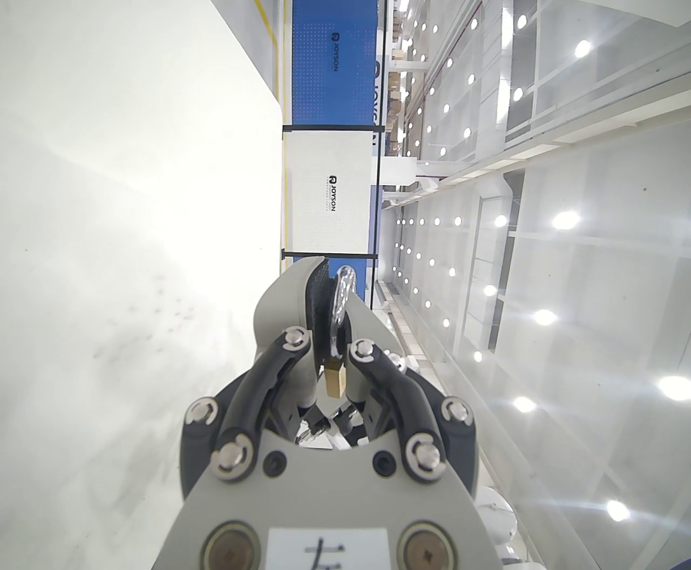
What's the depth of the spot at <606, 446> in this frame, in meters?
Roughly 4.58 m.
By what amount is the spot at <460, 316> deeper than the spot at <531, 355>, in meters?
Roughly 2.43 m.
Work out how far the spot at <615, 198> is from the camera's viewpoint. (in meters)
Roughly 4.89 m.
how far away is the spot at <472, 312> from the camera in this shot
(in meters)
Roughly 8.61 m.
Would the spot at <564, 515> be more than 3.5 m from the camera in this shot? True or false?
True.
